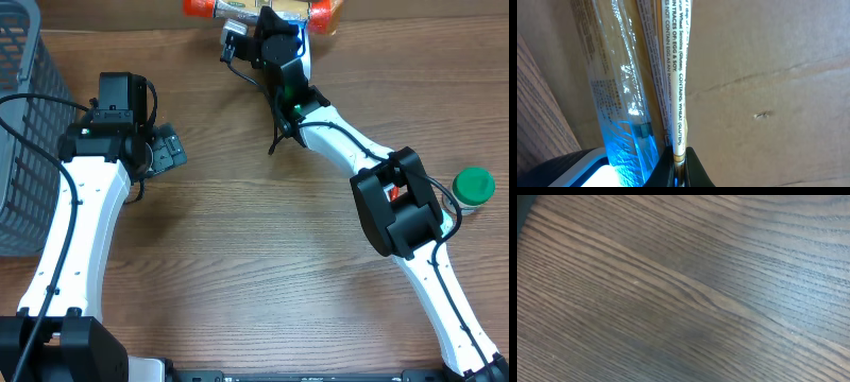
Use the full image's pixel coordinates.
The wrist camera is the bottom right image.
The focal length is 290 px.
Q1. camera to the table at (794, 275) distance pls
In cm, please. Roughly is fine.
A1. 24

Q2. How far does the camera sit from pixel (589, 255), in cm? Roughly is fine.
A2. 27

Q3. What distance separates pixel (696, 203) from the camera, in cm? Roughly is fine.
A3. 26

Q4. Along the viewing direction, how far away is pixel (633, 200), in cm? Roughly is fine.
A4. 26

Q5. Where along the depth axis is pixel (536, 217), counting from the camera, in cm? Roughly is fine.
A5. 28

